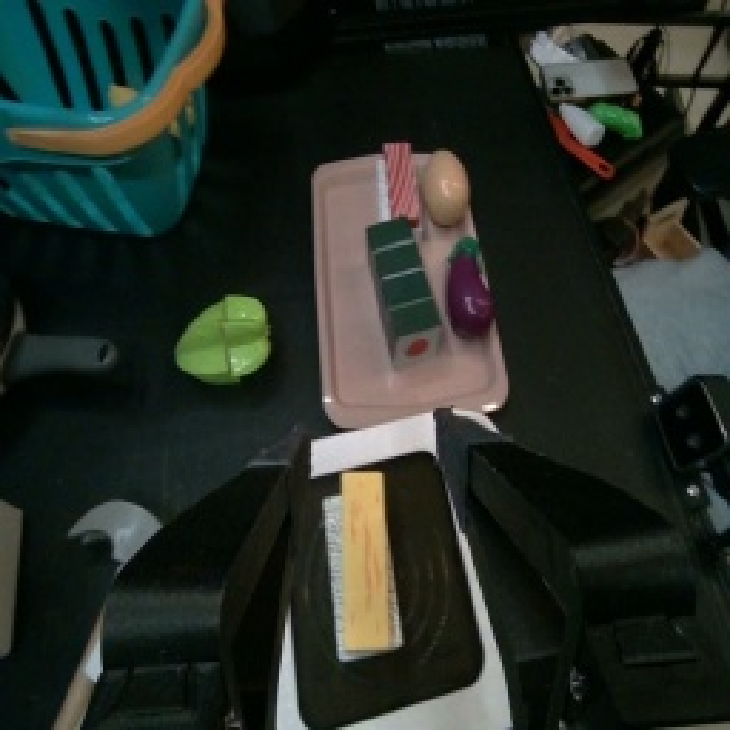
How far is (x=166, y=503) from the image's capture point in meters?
0.316

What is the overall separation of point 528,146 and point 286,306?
0.283m

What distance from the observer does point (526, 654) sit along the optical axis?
0.330ft

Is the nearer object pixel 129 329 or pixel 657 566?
pixel 657 566

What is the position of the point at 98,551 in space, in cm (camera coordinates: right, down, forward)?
(-18.2, 9.3, 30.0)

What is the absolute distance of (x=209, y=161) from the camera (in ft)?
1.465

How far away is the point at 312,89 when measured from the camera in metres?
0.490

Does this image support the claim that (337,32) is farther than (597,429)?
Yes

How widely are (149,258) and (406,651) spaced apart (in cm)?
32.7

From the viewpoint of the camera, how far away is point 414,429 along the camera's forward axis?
0.318 metres

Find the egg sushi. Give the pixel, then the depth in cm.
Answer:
(366, 563), 25.6 cm

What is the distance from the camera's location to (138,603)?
0.070 m

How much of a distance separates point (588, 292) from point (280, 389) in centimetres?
27.3

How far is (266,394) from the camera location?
35.0 centimetres

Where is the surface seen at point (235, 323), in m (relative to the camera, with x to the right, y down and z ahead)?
(-0.097, -0.025, 0.329)

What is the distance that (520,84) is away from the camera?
1.647 ft

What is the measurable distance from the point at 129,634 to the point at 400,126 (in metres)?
0.465

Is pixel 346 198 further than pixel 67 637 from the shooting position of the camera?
Yes
